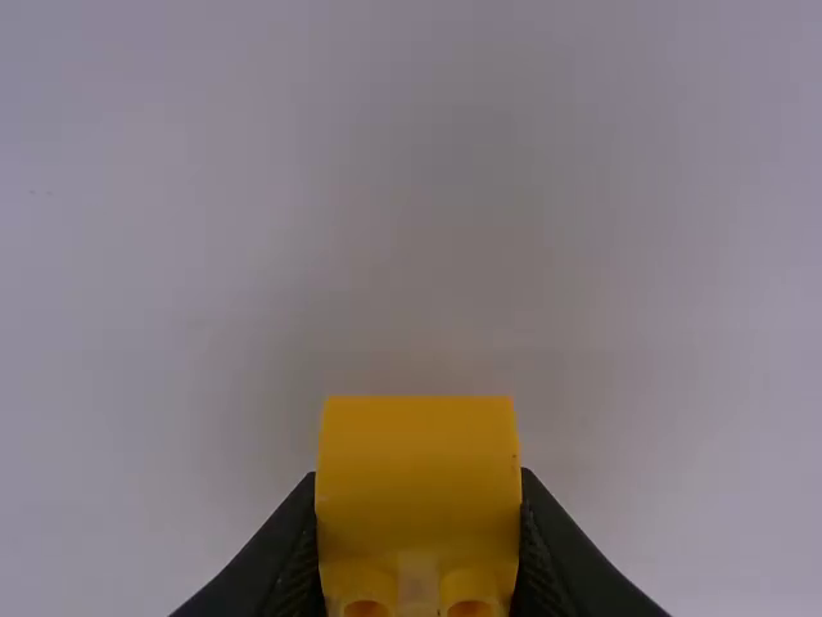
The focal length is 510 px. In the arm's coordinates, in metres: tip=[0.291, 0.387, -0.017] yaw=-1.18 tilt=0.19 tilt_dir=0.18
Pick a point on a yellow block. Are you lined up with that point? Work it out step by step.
Yellow block: at (416, 468)
Spot straight below the gripper: (416, 499)
Gap right in the image ≈ 0.000 m
Gap up in the image ≈ 0.015 m
Image right, in the arm's axes = (cos(yaw), sin(yaw)) = (cos(-1.18), sin(-1.18)) = (0.381, -0.925)
Image up, in the arm's axes = (-sin(yaw), cos(yaw)) = (0.925, 0.381)
Move = gap right · image right + gap up · image up = 0.000 · (0.381, -0.925) + 0.015 · (0.925, 0.381) = (0.014, 0.006) m
Goal = tip + move = (0.291, 0.387) + (0.014, 0.006) = (0.305, 0.393) m
Distance to move = √(0.014² + 0.006²) = 0.015 m
Lined up (within 0.02 m)? 0.015 < 0.02, so yes
